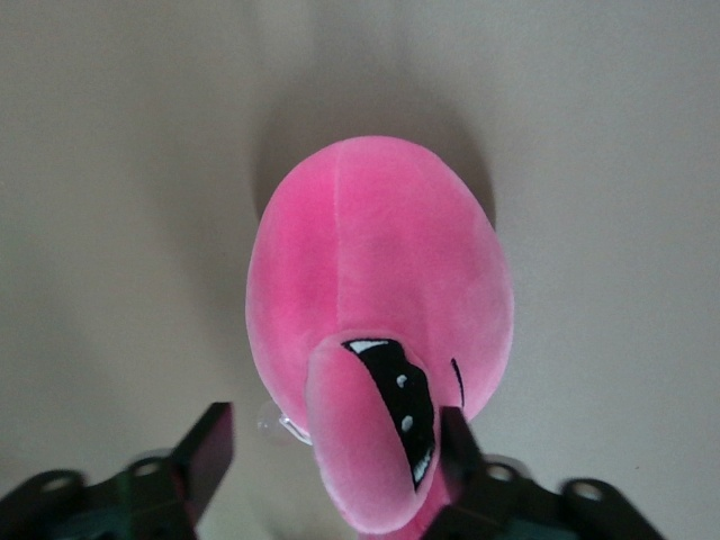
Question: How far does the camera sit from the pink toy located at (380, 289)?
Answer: 6.6in.

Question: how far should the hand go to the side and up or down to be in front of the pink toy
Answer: 0.7in to the right / 2.2in up.

